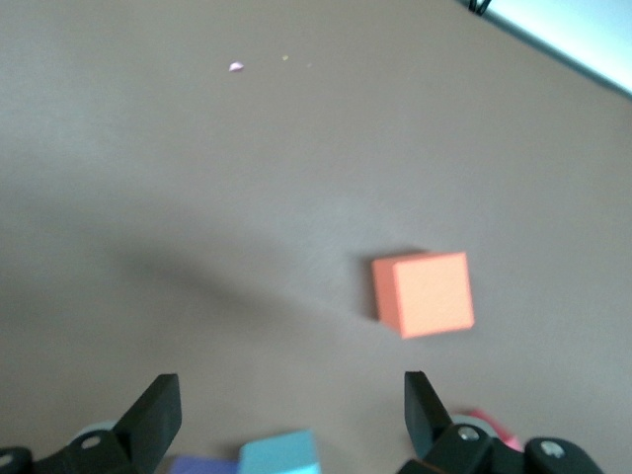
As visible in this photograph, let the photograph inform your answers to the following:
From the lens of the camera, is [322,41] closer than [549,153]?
Yes

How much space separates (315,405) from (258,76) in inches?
12.02

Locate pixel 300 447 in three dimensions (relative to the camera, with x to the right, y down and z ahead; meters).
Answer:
(-0.015, 0.177, 0.321)

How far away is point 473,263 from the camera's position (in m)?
0.371

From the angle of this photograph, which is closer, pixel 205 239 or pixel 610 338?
pixel 205 239

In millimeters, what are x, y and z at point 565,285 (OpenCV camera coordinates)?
(250, 48, 383)

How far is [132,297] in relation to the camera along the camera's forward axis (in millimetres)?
330

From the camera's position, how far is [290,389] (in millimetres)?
347

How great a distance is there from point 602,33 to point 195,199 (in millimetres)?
439

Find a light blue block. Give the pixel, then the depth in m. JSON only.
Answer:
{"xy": [279, 453], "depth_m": 0.317}

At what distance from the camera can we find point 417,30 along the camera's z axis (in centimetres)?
36.6

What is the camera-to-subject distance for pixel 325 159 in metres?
0.354

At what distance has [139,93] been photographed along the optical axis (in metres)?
0.333

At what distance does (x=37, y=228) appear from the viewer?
321 millimetres

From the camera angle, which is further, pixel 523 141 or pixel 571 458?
pixel 523 141

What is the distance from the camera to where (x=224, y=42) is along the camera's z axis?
0.343 meters

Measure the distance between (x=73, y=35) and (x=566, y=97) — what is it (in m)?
0.469

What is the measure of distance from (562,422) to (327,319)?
0.863 ft
